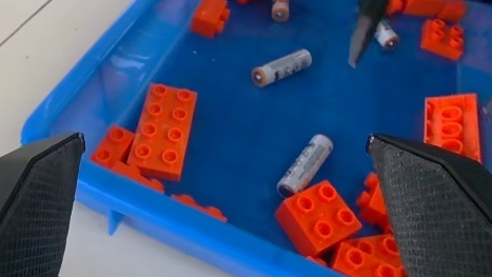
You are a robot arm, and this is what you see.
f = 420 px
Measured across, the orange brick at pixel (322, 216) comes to 0.034 metres.
